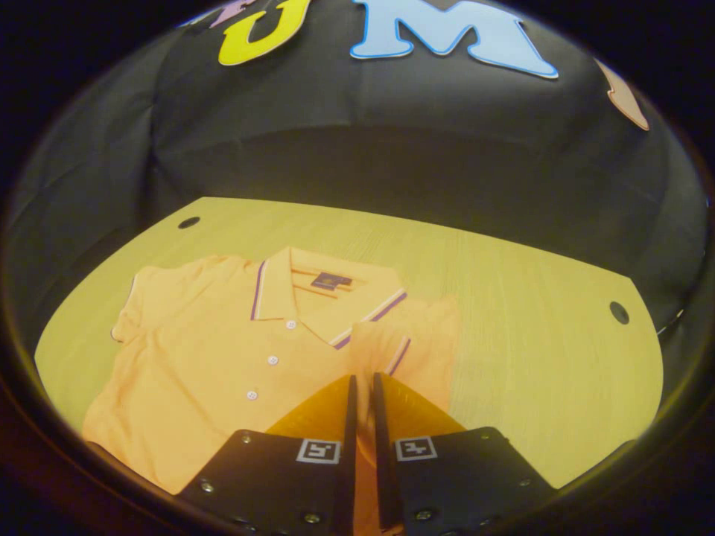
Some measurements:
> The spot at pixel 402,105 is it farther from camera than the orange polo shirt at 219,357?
Yes.
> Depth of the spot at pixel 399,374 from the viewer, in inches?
6.3in.
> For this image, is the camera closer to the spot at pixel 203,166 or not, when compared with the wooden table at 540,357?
No.
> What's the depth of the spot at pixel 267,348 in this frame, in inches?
7.5in.
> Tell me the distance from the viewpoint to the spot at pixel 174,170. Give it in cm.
51.4cm.
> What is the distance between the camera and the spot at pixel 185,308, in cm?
22.1cm.
